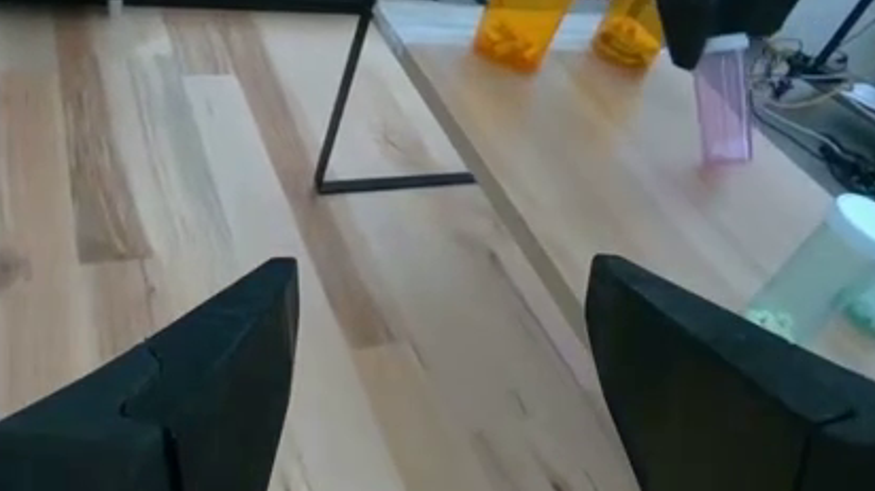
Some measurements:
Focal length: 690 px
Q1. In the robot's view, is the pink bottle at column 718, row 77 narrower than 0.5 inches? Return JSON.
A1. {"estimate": false}

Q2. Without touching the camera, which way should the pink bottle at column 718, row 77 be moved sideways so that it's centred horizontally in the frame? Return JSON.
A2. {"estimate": "left"}

